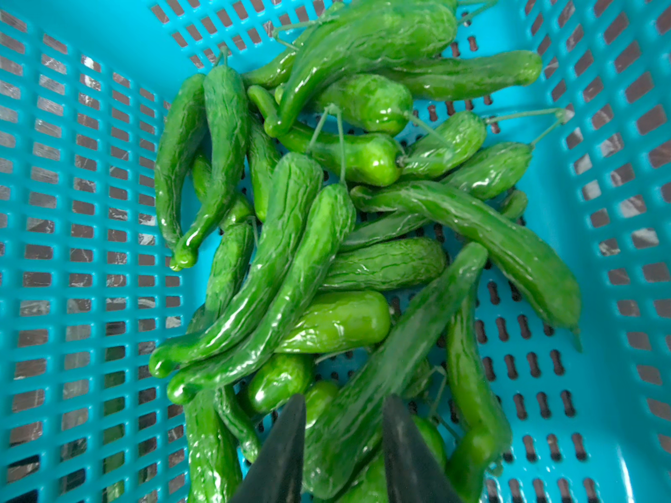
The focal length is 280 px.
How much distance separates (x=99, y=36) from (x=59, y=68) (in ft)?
0.084

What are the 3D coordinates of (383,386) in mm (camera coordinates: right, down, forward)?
(18, 48, 108)

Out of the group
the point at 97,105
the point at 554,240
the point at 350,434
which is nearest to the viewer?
the point at 350,434

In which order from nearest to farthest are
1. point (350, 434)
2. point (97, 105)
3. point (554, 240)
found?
point (350, 434) < point (554, 240) < point (97, 105)

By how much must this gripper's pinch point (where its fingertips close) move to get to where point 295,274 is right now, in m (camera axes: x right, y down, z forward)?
(-0.019, -0.041, 0.019)

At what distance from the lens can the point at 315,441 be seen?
10.6 centimetres

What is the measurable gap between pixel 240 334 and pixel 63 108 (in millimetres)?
135

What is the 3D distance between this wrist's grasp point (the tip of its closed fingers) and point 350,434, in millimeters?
16

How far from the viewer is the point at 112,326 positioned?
143 millimetres

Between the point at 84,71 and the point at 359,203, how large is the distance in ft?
0.517

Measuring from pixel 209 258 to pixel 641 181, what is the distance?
8.05 inches

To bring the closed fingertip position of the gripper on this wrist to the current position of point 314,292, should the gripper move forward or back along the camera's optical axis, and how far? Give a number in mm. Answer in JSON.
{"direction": "forward", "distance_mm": 22}

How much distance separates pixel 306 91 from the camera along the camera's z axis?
14.0 cm

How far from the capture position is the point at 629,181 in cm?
9.9

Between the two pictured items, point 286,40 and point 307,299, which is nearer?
point 307,299

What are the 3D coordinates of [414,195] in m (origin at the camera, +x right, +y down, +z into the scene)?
(0.034, -0.023, 0.122)

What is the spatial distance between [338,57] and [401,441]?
0.144 m

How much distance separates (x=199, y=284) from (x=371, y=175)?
12.5 centimetres

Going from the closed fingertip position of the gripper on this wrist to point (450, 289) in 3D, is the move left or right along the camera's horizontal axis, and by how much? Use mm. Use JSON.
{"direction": "right", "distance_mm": 43}

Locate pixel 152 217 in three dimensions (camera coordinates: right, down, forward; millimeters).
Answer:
(-109, -19, 170)

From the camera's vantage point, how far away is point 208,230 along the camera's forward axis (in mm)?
148

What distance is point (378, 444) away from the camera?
0.108 meters

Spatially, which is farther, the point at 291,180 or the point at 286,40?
the point at 286,40

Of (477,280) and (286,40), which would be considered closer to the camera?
(477,280)

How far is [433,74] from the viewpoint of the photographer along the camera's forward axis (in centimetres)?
13.9

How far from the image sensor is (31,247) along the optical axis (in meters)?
0.120

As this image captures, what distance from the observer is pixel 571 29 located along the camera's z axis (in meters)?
0.115
